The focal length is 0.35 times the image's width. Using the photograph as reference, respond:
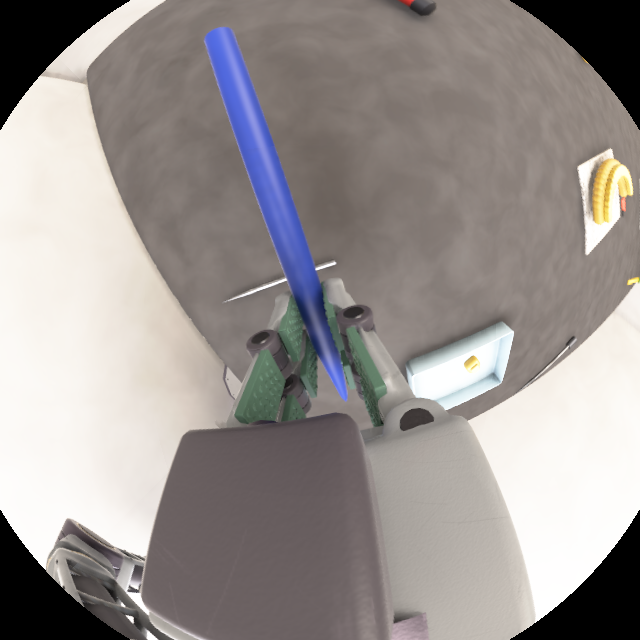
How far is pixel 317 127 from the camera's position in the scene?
14.7cm

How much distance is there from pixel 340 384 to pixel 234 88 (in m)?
0.202

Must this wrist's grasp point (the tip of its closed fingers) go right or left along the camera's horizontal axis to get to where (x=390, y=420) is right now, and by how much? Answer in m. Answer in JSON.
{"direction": "right", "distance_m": 0.017}

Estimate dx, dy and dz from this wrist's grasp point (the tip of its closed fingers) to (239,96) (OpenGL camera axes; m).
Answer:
(-0.039, 0.118, 0.071)

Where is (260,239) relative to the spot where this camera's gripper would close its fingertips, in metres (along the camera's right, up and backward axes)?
(-0.057, 0.085, -0.064)

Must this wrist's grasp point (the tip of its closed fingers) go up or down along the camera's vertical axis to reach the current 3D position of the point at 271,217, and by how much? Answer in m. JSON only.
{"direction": "up", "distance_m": 0.059}

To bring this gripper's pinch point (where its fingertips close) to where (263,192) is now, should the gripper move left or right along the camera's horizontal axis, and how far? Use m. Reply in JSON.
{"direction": "left", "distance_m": 0.027}

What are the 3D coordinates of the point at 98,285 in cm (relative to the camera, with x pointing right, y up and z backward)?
(-86.7, 13.5, -56.3)

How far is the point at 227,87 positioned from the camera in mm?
61

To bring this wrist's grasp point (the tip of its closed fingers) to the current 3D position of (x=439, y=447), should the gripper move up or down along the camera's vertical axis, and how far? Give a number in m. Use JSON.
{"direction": "down", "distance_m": 0.018}

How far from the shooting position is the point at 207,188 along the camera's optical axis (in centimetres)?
16.9

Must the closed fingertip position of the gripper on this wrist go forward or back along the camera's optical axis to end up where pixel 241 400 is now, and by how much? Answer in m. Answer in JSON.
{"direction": "back", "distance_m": 0.067}

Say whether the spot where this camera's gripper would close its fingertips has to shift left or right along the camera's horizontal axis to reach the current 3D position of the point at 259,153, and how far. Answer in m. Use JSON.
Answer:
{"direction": "left", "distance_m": 0.029}

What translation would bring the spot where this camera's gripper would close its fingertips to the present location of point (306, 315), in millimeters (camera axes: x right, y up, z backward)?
(-8, 11, 5)

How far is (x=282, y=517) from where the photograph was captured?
0.056 feet

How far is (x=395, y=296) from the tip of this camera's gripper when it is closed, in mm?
133

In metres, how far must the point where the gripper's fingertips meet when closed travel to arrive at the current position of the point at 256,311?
0.126

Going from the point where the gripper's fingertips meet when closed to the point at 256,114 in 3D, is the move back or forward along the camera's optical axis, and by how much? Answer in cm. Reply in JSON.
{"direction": "back", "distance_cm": 6.2}
